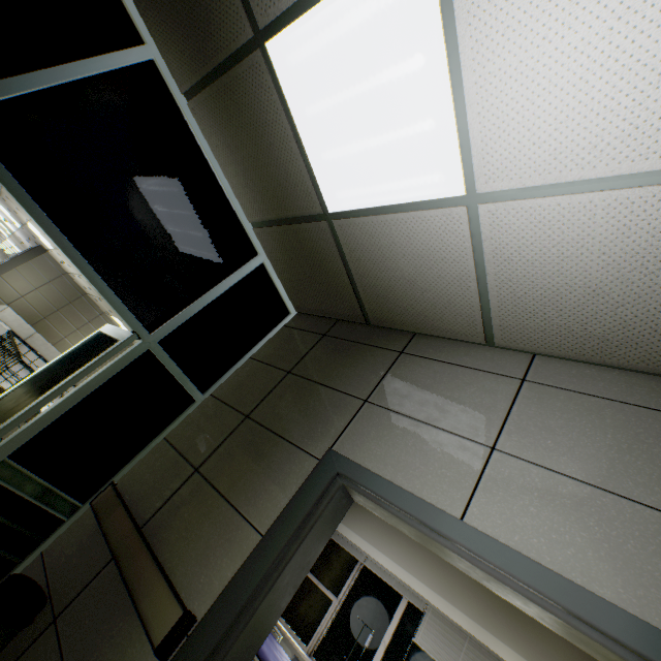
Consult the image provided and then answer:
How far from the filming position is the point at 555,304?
1.72m

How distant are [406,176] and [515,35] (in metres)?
0.68

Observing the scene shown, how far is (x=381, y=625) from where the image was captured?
5.35m

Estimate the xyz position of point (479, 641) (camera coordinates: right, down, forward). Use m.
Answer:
(2.09, 4.36, 4.63)

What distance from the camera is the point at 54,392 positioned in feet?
7.00

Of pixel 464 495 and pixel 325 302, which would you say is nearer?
pixel 464 495

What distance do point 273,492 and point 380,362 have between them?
3.73 ft

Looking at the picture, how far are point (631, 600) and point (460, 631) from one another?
16.9 feet

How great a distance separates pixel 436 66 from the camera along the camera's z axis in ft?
4.49

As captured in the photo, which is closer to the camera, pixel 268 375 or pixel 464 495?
pixel 464 495

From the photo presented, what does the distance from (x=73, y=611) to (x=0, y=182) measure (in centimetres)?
241

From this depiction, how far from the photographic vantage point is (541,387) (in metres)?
1.83

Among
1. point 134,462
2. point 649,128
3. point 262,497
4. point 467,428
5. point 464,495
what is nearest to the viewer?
point 649,128

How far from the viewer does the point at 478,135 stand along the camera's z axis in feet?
4.71

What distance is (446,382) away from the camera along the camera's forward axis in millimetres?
2092

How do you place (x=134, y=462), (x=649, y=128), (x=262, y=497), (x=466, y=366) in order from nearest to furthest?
(x=649, y=128) < (x=262, y=497) < (x=466, y=366) < (x=134, y=462)

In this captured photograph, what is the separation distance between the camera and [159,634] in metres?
1.51

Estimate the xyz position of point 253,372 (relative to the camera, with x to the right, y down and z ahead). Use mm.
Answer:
(-691, 376, 2969)

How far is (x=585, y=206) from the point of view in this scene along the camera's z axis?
4.48 feet

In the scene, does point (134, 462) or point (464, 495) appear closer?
point (464, 495)

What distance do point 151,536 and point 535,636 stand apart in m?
5.50

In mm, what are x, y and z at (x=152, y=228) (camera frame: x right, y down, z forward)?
(-1316, -751, 2441)

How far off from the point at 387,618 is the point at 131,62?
7560 mm
